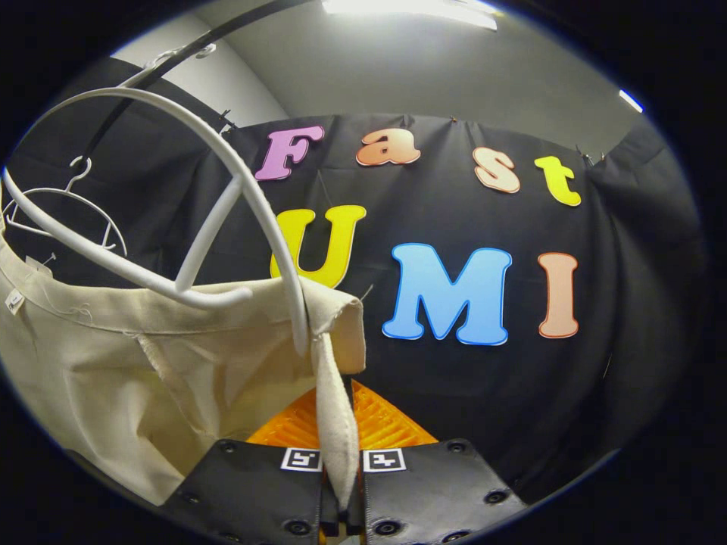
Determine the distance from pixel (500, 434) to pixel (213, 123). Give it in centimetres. 192.2 cm
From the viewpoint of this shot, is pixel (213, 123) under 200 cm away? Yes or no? yes
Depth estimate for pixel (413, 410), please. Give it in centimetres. 54.9 cm
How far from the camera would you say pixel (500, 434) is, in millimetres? 485 mm
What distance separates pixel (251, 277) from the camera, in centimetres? 67.8 cm
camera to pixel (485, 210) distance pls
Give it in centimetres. 66.0 cm
